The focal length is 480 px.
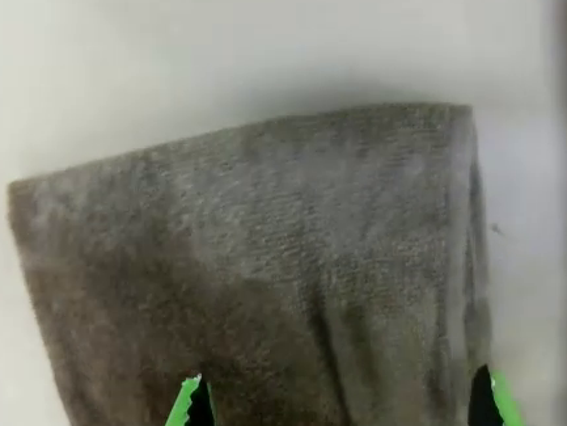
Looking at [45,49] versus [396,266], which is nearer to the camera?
[396,266]

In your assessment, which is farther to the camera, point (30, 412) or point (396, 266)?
point (30, 412)

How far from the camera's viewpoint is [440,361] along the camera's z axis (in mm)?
140

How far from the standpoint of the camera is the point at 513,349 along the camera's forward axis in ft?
0.500

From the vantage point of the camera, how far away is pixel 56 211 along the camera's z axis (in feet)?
0.493

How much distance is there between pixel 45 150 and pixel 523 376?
0.196m

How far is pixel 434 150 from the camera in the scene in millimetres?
130

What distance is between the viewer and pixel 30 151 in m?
0.163

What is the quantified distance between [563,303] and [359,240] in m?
0.082

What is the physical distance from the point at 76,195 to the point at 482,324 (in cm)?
14.3

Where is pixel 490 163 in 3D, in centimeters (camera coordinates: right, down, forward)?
(6.8, -1.7, 14.8)

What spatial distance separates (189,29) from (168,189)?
0.056 metres

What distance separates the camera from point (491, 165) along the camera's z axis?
0.148 metres

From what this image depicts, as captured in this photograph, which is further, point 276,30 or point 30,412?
point 30,412

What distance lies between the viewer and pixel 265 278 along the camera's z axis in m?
0.145

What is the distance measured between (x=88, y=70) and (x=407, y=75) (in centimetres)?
11.1

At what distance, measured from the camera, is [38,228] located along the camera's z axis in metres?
0.152

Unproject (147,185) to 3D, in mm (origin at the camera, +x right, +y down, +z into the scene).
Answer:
(-43, -9, 146)

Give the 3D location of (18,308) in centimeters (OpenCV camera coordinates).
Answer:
(-10.7, 3.8, 17.1)

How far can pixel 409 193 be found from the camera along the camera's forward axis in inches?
5.28

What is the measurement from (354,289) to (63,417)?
133 mm
